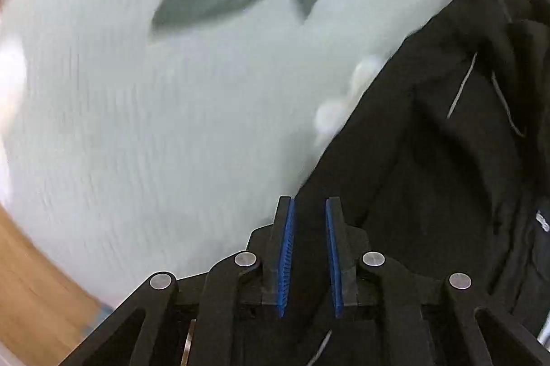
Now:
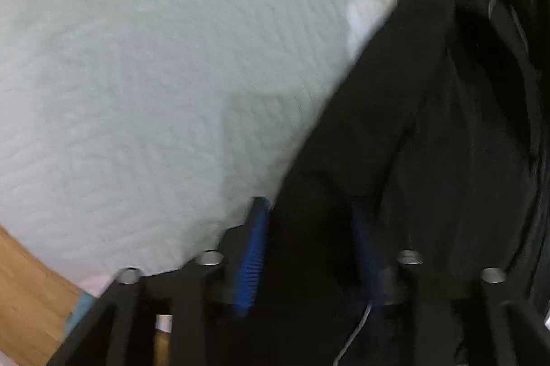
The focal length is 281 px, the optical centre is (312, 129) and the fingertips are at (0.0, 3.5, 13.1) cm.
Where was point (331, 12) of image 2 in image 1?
[301, 120]
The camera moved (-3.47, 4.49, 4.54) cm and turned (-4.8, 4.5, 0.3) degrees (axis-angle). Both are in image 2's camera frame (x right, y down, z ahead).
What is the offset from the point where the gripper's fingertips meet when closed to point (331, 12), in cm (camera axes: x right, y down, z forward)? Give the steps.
Same point in image 1: (301, 120)
Lens distortion: too large to triangulate
Depth ≈ 15.5 cm
Right of the camera ≈ 1.1 cm
Down from the camera ≈ -6.9 cm
From the fingertips = (right, down, depth) − fingertips = (1.1, -6.9, 15.5) − (0.0, 3.5, 13.1) = (1.1, -10.4, 2.4) cm
Would closing now pinch that exact spot? no
